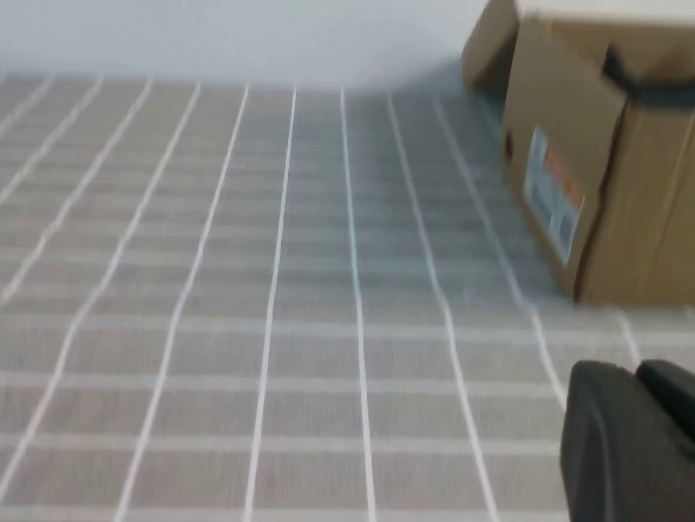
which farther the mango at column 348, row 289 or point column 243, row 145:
No mango in view
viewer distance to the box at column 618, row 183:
15 inches
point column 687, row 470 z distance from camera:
3 inches
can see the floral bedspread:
0
